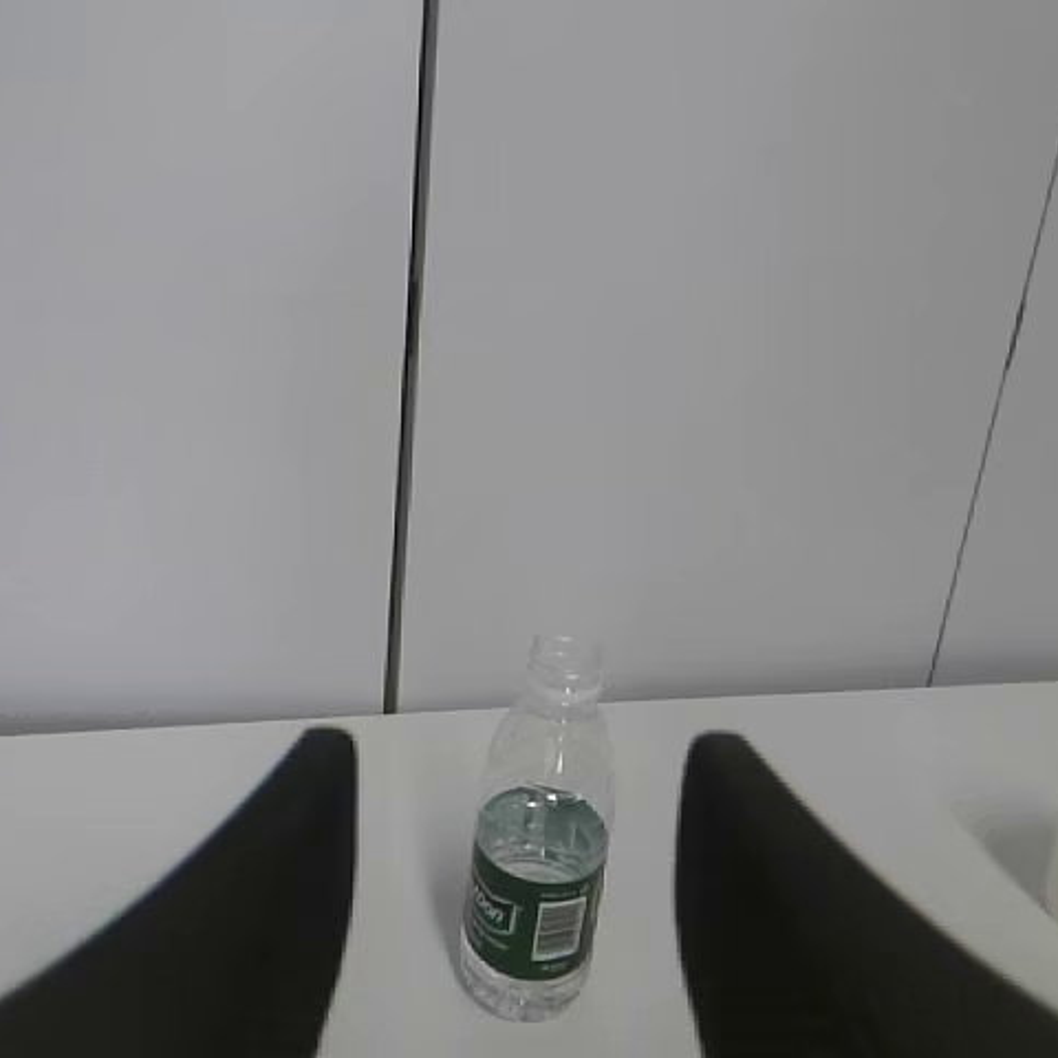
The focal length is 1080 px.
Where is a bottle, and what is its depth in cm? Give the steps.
Position in the image: (545, 794)
Endpoints: (479, 819), (608, 838)
Size in pixels = √((608 - 479)² + (838 - 819)²) = 130 px
Real size ≈ 5.4 cm
Depth = focal length · real size / size in pixels = 1080 · 5.4 / 130 = 44.9 cm
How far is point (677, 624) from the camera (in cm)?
72.7
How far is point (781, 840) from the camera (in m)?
0.093
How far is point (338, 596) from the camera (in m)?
0.656
